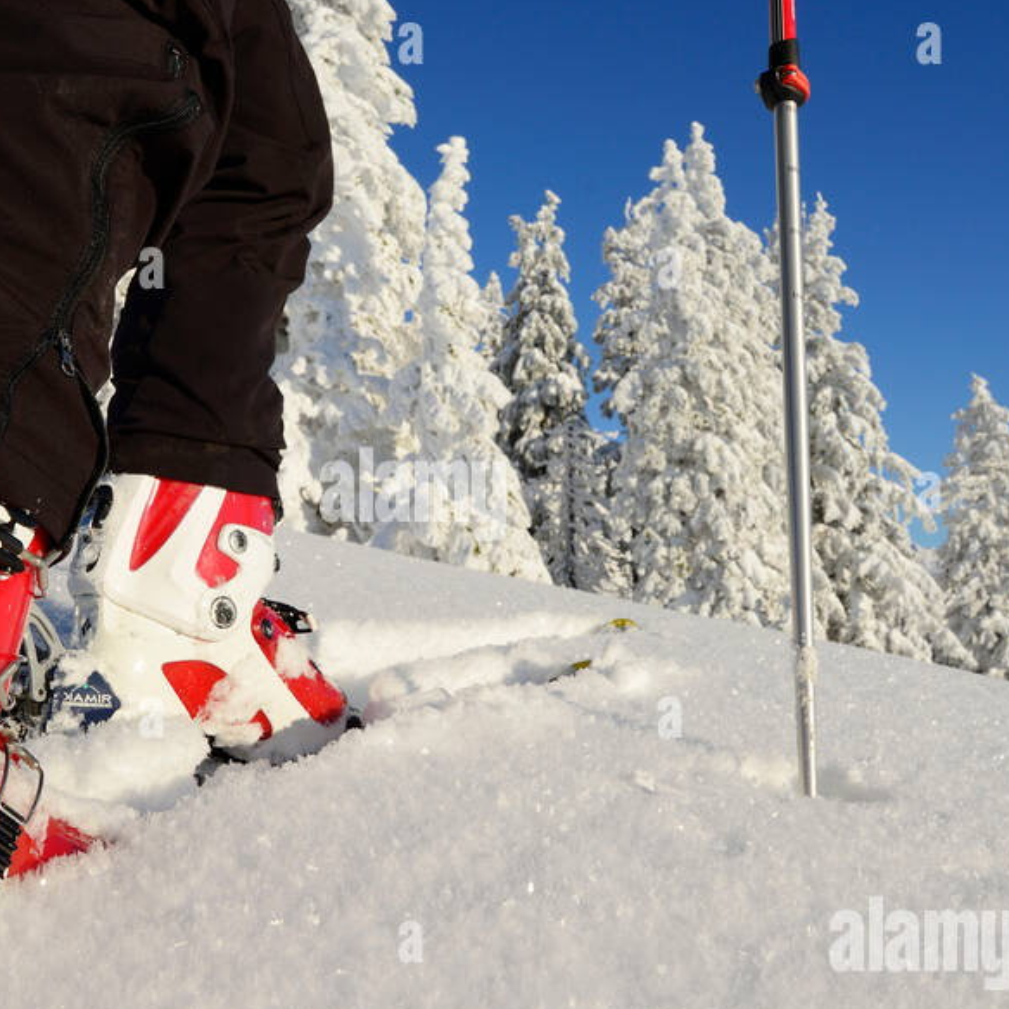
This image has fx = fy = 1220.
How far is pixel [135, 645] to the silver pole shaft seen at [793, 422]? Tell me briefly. Around 0.531 m.
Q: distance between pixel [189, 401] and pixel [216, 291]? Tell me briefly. Roughly 0.101 m.
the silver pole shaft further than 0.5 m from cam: yes
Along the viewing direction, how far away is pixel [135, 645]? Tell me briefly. Roughly 0.872 m.
